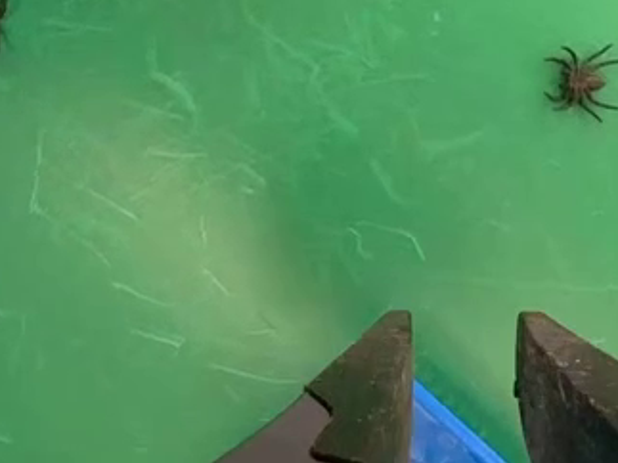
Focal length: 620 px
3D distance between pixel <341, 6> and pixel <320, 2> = 0.008 m
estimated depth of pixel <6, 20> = 0.253 m
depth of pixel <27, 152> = 0.256 m
